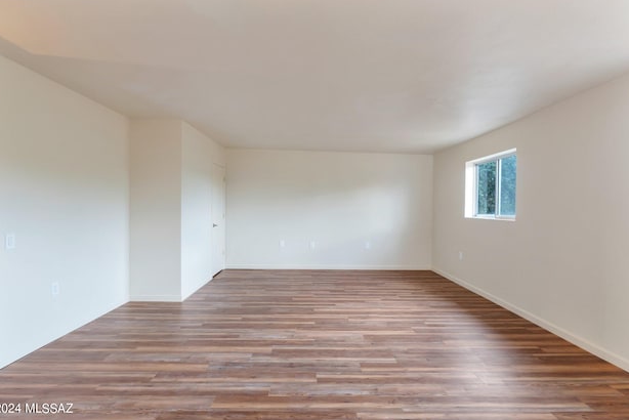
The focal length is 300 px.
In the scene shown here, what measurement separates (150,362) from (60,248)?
142cm

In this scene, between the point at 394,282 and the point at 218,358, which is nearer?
the point at 218,358

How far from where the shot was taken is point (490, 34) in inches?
71.1

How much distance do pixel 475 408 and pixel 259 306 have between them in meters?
2.51

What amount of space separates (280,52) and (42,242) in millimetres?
2588

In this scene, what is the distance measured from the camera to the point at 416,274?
570 centimetres

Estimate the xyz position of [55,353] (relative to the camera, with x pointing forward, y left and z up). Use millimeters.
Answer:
(2485, 2168, -1206)

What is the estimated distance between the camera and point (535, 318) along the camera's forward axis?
3294 millimetres

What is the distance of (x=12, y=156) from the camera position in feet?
7.65

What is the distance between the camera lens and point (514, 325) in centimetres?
326

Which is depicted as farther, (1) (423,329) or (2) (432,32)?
(1) (423,329)

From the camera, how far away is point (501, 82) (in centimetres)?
250

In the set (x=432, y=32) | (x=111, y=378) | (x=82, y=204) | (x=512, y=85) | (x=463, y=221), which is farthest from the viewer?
(x=463, y=221)

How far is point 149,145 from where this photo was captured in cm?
379

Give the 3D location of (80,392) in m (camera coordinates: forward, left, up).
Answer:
(1.99, 1.57, -1.23)

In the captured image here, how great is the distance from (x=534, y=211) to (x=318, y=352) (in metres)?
2.82

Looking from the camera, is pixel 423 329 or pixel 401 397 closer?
pixel 401 397

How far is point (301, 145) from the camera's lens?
542 cm

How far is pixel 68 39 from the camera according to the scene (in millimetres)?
1906

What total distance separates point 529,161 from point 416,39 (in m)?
2.47

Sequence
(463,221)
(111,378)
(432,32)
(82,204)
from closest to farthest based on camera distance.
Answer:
1. (432,32)
2. (111,378)
3. (82,204)
4. (463,221)

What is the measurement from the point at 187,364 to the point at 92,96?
9.08 feet

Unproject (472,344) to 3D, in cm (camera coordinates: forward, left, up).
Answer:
(276, -145, -124)
